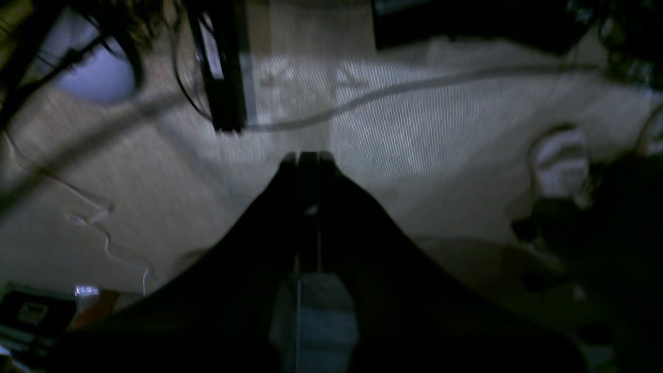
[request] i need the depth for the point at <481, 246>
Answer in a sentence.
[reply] I'd estimate 98.4 cm.
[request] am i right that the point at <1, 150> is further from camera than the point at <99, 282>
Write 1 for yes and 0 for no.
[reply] 0
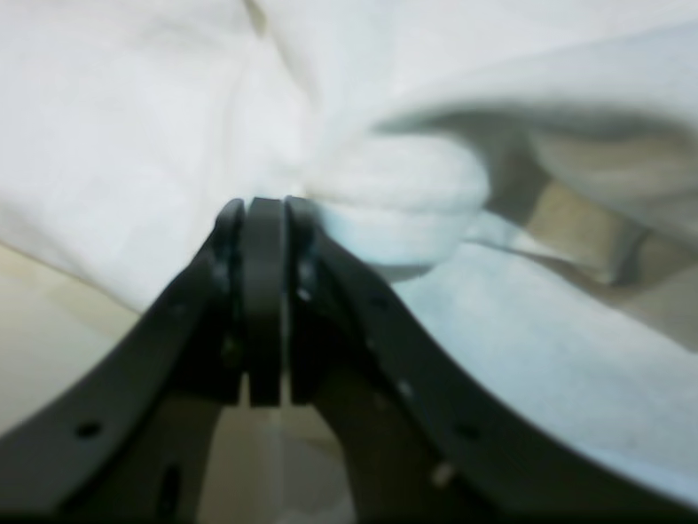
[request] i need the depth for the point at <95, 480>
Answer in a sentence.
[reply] I'd estimate 4.9 cm.
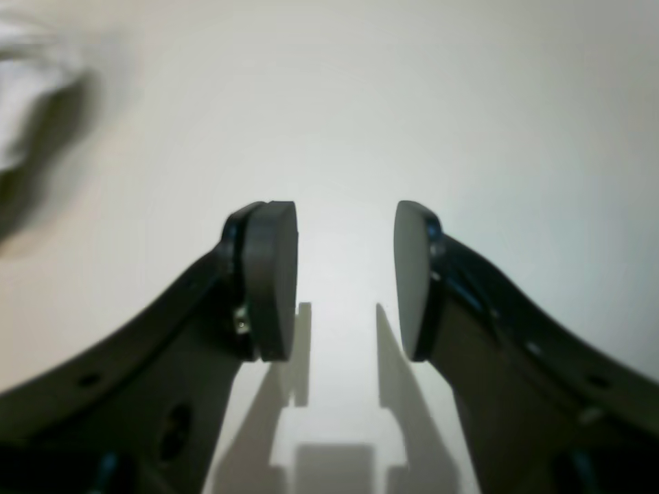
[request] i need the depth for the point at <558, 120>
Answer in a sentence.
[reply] I'd estimate 21.9 cm.
